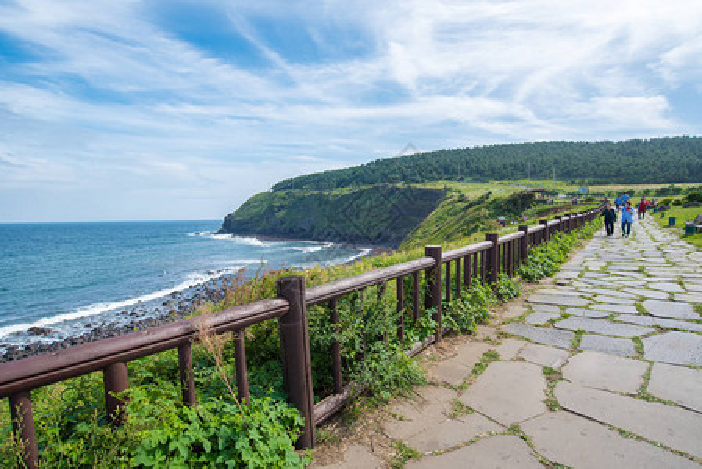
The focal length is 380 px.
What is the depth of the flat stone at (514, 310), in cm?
527.1
